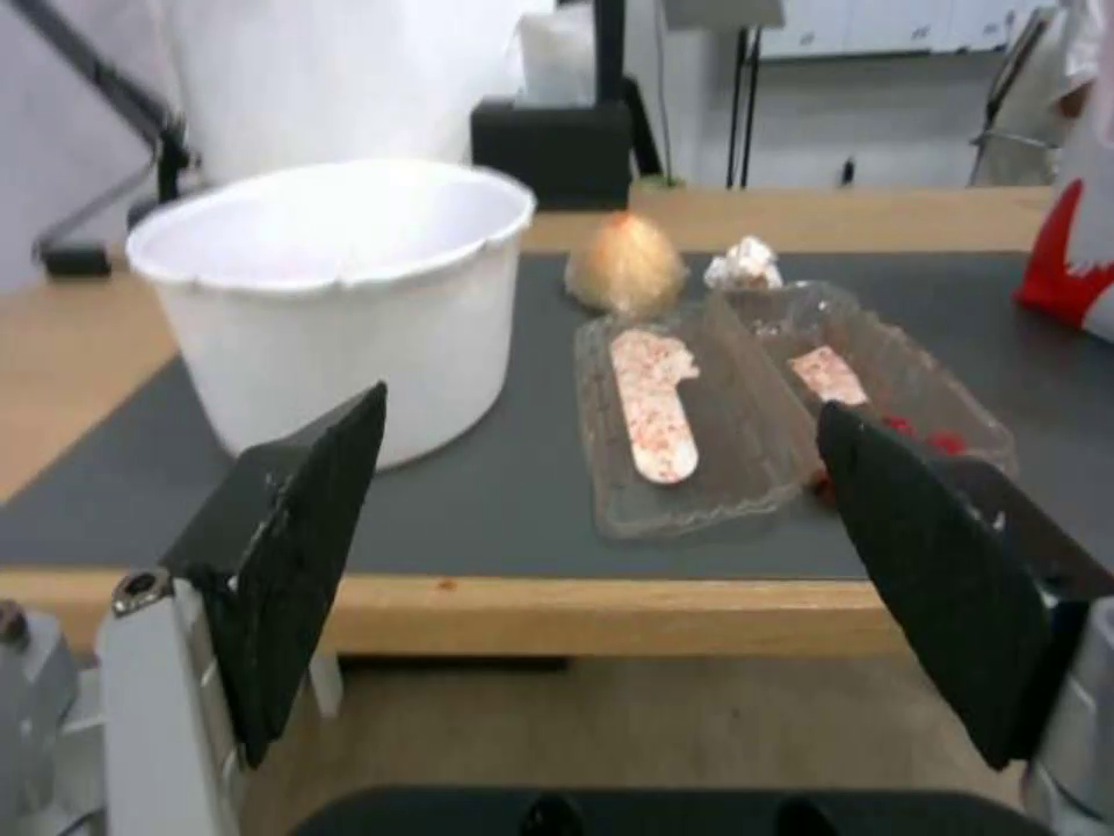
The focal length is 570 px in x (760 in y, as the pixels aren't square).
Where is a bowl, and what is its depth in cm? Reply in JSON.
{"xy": [337, 295], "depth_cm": 25.0}
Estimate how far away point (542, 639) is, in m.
0.252
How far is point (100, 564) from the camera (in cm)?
26.0
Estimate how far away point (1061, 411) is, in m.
0.346
